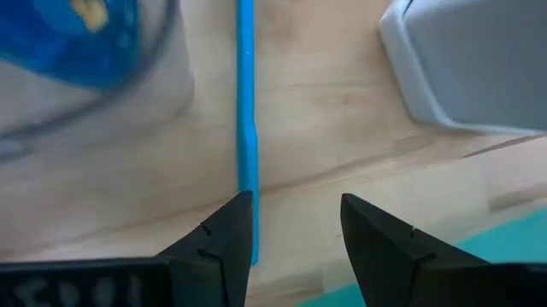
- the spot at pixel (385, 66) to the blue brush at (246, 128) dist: 0.098 m
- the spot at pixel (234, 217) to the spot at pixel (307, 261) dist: 0.106 m
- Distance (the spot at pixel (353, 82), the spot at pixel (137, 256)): 0.162 m
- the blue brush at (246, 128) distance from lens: 0.154 m
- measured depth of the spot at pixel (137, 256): 0.152 m
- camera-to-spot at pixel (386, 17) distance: 0.165 m
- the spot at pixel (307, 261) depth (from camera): 0.170 m
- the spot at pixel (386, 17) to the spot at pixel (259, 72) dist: 0.084 m
